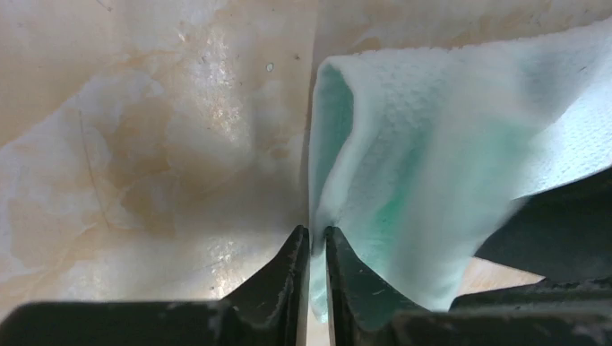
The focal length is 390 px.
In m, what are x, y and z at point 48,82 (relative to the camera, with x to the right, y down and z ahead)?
(-0.056, -0.020, 0.086)

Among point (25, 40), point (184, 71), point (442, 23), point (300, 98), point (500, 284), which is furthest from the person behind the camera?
point (500, 284)

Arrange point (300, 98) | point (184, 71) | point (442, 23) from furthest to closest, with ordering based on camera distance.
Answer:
1. point (442, 23)
2. point (300, 98)
3. point (184, 71)

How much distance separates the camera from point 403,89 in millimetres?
143

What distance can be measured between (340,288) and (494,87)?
0.430 feet

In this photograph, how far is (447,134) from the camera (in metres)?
0.167

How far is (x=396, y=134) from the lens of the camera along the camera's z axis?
0.501ft

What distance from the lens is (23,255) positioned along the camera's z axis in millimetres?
99

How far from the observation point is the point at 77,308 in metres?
0.034

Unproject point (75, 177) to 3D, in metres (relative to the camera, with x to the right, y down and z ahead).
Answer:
(-0.058, 0.001, 0.098)

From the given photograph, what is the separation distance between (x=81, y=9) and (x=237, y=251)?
8.8 cm

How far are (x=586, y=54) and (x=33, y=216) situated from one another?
25.4 centimetres

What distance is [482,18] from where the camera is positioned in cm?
15.7

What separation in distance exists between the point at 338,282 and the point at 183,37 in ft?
0.233

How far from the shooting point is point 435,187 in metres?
0.179

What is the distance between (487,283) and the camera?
317 millimetres

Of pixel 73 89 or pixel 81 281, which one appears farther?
pixel 81 281

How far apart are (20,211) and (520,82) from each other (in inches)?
7.85

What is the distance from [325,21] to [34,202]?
0.302 feet

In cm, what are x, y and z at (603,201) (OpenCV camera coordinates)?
(9.1, 0.9, 11.4)

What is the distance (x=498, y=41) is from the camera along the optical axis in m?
0.171

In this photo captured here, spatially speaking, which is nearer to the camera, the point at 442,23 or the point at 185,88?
the point at 185,88
